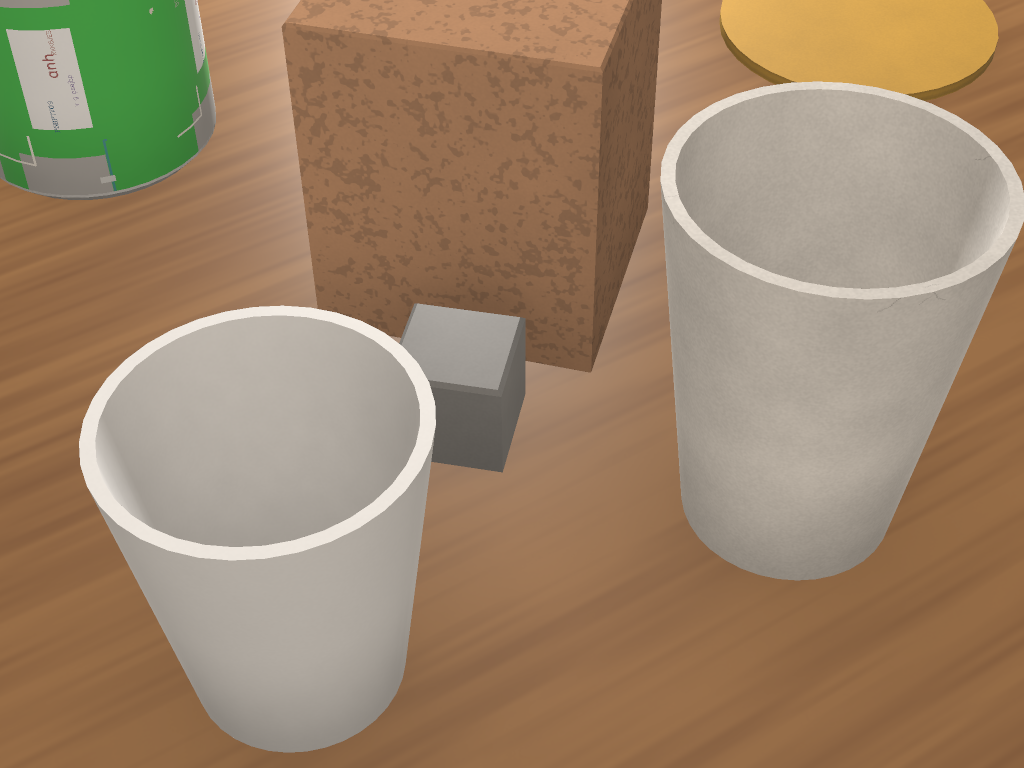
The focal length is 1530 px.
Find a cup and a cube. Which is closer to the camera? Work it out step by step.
Cup: at (815, 362), depth ≈ 30.0 cm
Cube: at (470, 381), depth ≈ 36.8 cm
Compare the depths: 30.0 < 36.8
Closer to the camera: cup
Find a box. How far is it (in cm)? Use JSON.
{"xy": [475, 158], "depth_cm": 37.1}
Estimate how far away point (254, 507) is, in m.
0.34
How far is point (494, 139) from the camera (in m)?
0.37
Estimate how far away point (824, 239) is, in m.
0.36
